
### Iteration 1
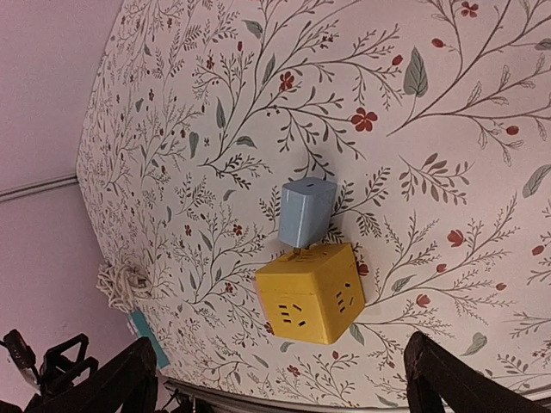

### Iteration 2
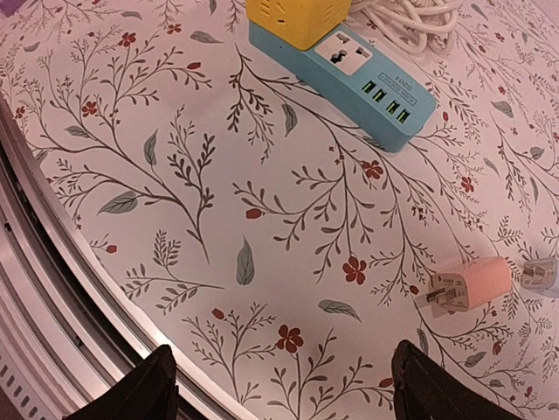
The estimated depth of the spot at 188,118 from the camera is 209 mm.
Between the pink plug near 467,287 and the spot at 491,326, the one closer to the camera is the pink plug near 467,287.
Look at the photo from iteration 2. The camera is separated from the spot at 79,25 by 225 mm.
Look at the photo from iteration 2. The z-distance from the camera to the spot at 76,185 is 192 mm.
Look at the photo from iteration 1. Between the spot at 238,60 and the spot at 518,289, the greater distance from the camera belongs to the spot at 238,60.
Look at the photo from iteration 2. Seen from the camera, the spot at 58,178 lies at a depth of 192 mm.
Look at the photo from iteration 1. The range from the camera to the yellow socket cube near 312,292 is 188 mm.
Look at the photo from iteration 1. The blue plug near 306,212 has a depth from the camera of 200 mm.
